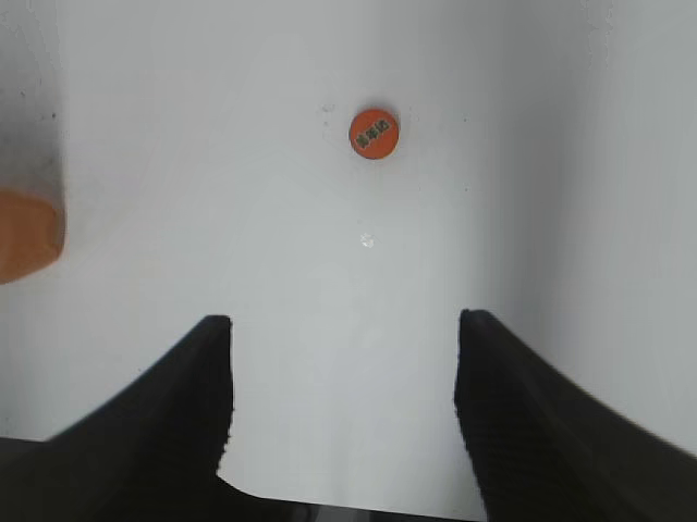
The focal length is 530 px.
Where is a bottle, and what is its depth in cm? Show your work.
Position in the image: (27, 233)
Endpoints: (32, 195), (32, 273)
Size in pixels = 273 - 195 = 78 px
Actual size ≈ 4.9 cm
Distance = focal length * actual size / size in pixels = 530 * 4.9 / 78 = 33.3 cm
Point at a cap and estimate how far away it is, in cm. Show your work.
Position in the image: (373, 133)
Endpoints: (374, 108), (374, 159)
Size in pixels = 159 - 108 = 51 px
Actual size ≈ 2.8 cm
Distance = focal length * actual size / size in pixels = 530 * 2.8 / 51 = 29.1 cm
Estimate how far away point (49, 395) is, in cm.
37.0
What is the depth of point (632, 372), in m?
0.314
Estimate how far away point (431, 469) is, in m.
0.341
